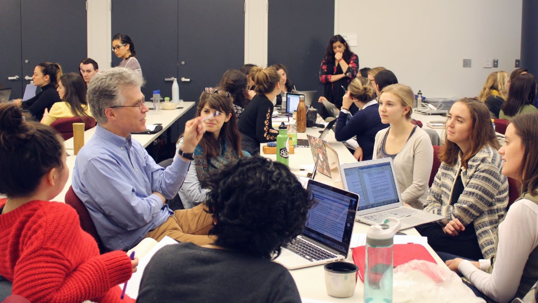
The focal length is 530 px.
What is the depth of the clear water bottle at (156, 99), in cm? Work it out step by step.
Opposite edges: (156, 90), (156, 111)
Physical size ≈ 27.3 cm
Size in the image = 111 − 90 = 21 px
Depth = focal length × physical size / size in the image = 530 × 27.3 / 21 = 689.0 cm
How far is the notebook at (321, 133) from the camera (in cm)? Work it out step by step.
Opposite edges: (297, 146), (336, 119)
Physical size ≈ 39.9 cm
Size in the image = √((336 − 297)² + (146 − 119)²) = 47 px
Depth = focal length × physical size / size in the image = 530 × 39.9 / 47 = 449.9 cm
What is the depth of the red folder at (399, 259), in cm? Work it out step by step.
Opposite edges: (356, 265), (425, 247)
Physical size ≈ 27.6 cm
Size in the image = √((425 − 356)² + (265 − 247)²) = 71 px
Depth = focal length × physical size / size in the image = 530 × 27.6 / 71 = 206.0 cm
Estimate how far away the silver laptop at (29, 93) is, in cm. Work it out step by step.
Opposite edges: (30, 83), (26, 100)
Physical size ≈ 22.6 cm
Size in the image = √((30 − 26)² + (100 − 83)²) = 17 px
Depth = focal length × physical size / size in the image = 530 × 22.6 / 17 = 704.6 cm
